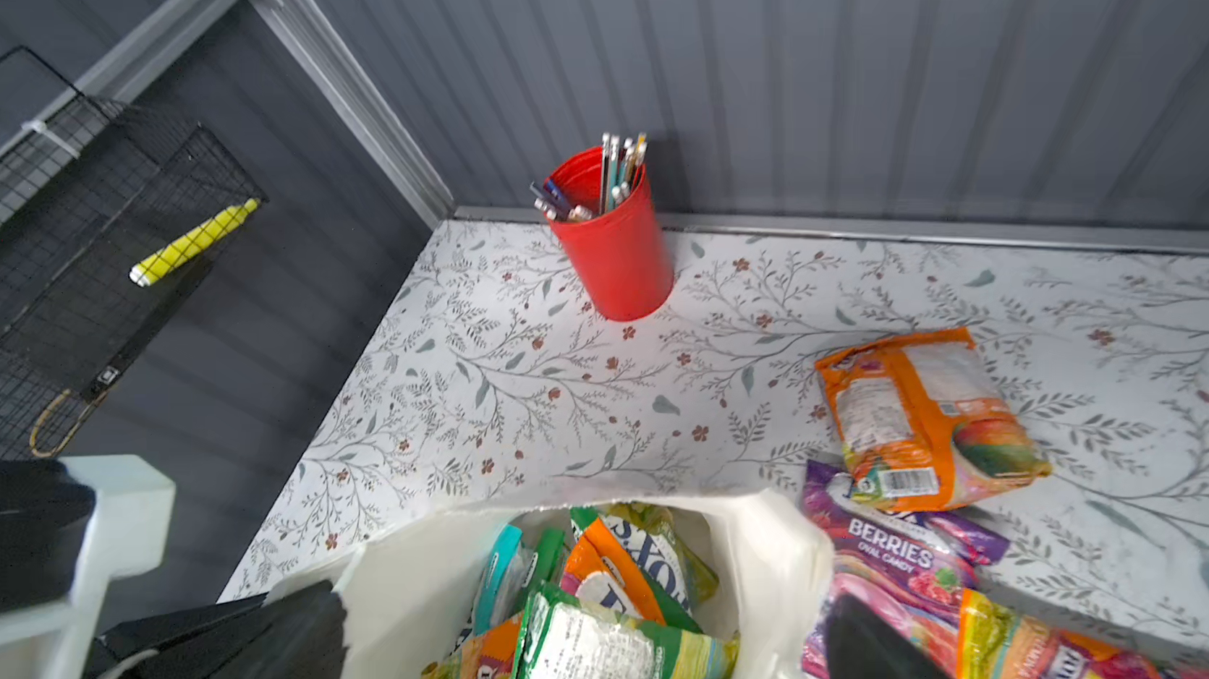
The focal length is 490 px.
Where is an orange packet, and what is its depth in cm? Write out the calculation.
Pixel: (921, 415)
Opposite edges: (910, 334), (957, 507)
Span in pixels = √((957 − 910)² + (507 − 334)²) = 179 px
Actual span ≈ 14.3 cm
Distance from the camera = focal length × actual span / span in pixels = 490 × 14.3 / 179 = 39.1 cm
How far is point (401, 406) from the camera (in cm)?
63.4
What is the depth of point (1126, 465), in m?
0.35
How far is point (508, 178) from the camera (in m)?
0.74
